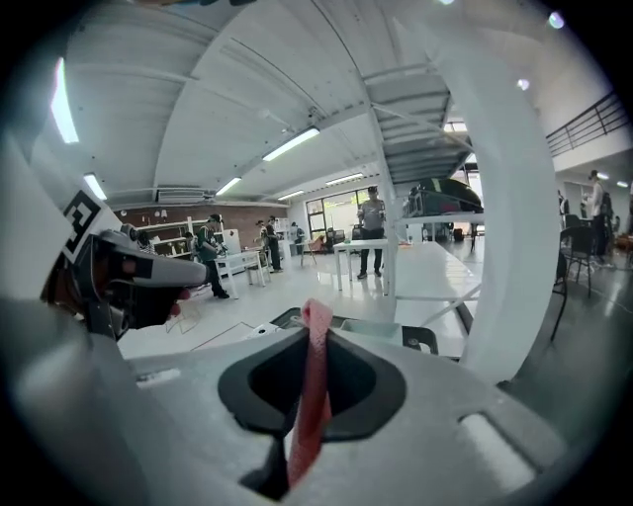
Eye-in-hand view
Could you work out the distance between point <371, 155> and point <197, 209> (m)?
5.38 m
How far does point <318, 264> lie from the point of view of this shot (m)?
4.55 m
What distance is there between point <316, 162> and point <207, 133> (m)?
2.67 m
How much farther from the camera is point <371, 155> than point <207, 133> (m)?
1.76 m
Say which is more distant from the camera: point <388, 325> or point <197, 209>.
point <197, 209>
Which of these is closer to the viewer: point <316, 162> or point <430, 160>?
point <430, 160>
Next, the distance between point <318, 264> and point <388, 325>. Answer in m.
4.12 m
